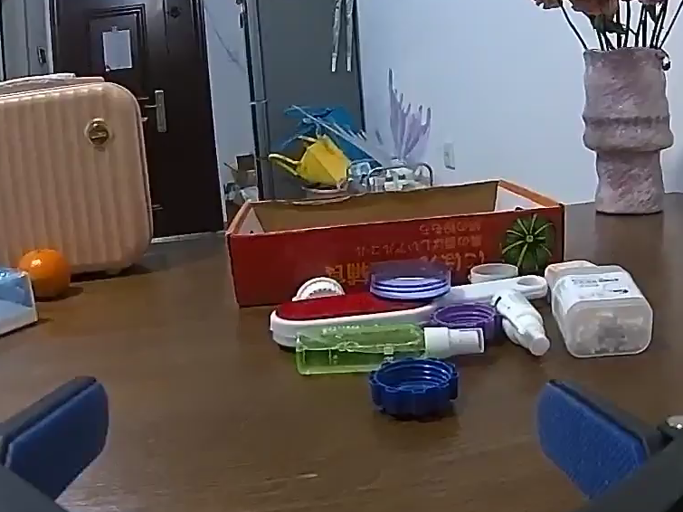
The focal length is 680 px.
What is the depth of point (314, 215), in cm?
83.4
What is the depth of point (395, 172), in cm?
245.8
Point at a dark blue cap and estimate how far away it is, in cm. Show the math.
Location: (414, 385)
Endpoints: (369, 388), (458, 388)
Size in the image = 458 − 369 = 89 px
Real size ≈ 5.3 cm
Distance = focal length × real size ÷ size in the image = 680 × 5.3 ÷ 89 = 40.5 cm
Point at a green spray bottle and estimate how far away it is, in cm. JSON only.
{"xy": [361, 346], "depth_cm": 45.6}
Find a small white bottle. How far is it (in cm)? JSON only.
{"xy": [520, 322], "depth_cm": 46.8}
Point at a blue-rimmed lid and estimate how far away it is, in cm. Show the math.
Location: (407, 283)
Endpoints: (368, 284), (450, 279)
Size in the image = √((450 − 368)² + (284 − 279)²) = 82 px
Real size ≈ 6.6 cm
Distance = focal length × real size ÷ size in the image = 680 × 6.6 ÷ 82 = 54.7 cm
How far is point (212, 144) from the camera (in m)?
5.122
